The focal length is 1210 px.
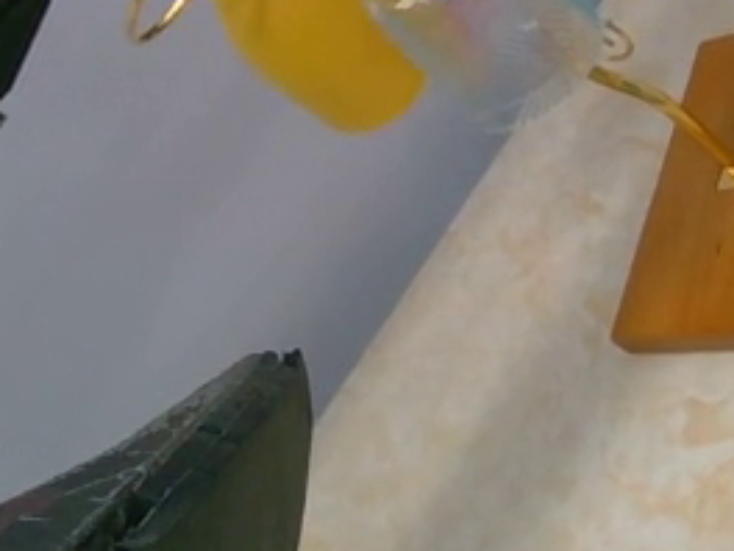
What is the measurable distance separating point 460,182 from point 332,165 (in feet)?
0.346

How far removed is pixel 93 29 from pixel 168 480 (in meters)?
0.755

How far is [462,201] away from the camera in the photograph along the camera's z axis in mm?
954

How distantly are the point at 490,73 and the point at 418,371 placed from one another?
0.413m

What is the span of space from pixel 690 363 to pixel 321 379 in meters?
0.364

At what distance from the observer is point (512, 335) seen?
77.3cm

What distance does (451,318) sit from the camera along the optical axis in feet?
2.743

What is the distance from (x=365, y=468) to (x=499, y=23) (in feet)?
1.478

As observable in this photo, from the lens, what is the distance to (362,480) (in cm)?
82.2

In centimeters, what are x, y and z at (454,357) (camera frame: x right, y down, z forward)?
(6.1, 5.5, 81.1)

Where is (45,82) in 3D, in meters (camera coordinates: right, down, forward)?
(-0.205, -0.127, 0.820)

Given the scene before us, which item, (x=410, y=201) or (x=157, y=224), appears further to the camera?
(x=410, y=201)

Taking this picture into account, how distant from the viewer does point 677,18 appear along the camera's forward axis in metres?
0.810

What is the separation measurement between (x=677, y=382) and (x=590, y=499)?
0.079 meters

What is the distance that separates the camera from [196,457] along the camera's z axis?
0.110 m

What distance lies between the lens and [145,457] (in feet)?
0.361

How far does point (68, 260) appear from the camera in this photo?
85.9 cm

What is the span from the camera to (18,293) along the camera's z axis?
2.799ft

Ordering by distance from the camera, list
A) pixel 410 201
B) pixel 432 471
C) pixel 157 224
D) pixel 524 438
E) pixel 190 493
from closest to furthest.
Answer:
pixel 190 493 → pixel 524 438 → pixel 432 471 → pixel 157 224 → pixel 410 201

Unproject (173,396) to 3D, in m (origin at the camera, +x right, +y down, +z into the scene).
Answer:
(-0.136, 0.087, 0.917)

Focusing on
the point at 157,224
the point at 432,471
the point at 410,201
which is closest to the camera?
the point at 432,471

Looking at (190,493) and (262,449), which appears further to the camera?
(262,449)

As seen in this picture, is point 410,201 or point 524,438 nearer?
point 524,438
